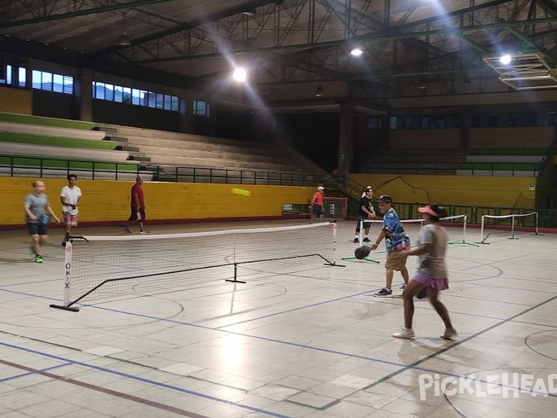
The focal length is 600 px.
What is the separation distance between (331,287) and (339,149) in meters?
35.6

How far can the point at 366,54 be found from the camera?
39.2m

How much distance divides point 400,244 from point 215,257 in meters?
7.16

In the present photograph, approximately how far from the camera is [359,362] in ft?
23.3

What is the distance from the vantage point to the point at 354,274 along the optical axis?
14508mm

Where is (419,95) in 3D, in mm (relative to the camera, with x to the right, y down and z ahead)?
(11161, -8949, 47192)

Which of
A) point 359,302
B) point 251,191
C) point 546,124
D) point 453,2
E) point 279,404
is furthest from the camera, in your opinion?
point 546,124

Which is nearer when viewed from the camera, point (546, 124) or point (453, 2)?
point (453, 2)

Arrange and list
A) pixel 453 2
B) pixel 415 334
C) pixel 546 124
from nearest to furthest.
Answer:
pixel 415 334 → pixel 453 2 → pixel 546 124

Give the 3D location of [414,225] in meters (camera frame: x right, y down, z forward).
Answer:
(8.25, 1.03, 36.23)

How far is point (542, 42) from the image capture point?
128ft

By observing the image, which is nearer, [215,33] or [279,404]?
[279,404]

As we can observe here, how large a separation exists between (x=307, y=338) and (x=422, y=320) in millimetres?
2371

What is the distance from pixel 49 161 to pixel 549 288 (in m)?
22.7

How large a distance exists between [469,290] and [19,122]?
91.6 feet

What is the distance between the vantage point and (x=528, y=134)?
46281 millimetres

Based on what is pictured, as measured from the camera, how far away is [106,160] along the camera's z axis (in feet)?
108

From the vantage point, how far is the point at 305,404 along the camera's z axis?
223 inches

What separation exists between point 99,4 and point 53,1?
216cm

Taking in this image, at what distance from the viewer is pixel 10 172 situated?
25834 mm

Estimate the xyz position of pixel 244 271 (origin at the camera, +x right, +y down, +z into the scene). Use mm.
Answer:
(-817, 1504, 14468)

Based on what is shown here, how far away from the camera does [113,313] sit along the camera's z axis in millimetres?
9351
